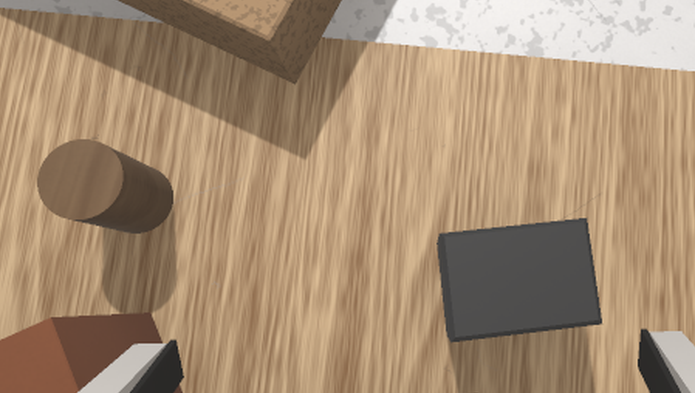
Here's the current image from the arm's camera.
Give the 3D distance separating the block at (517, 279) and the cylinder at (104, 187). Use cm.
Close to 9.4 cm.
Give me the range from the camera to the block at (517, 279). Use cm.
The camera is 13.4 cm from the block at (517, 279).
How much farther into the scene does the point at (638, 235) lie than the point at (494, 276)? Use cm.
Roughly 2.4 cm farther from the camera.
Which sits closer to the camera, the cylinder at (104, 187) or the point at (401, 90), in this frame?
That would be the cylinder at (104, 187).
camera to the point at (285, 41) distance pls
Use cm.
15.6 cm or so.
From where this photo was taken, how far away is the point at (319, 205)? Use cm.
The camera is 17.1 cm from the point at (319, 205).
